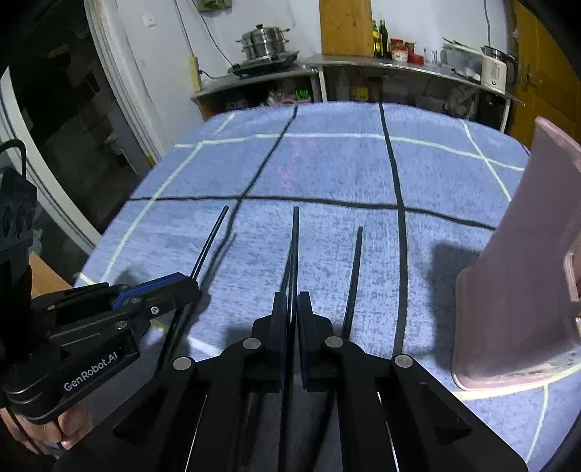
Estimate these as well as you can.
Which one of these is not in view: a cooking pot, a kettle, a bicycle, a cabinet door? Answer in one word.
Bicycle
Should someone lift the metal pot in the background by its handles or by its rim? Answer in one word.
Handles
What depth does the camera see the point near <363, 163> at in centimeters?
24.3 centimetres
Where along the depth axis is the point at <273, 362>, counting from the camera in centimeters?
7.1 centimetres
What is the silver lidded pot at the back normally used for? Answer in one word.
Cooking
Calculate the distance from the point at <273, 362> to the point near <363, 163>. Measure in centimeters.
23.9 centimetres
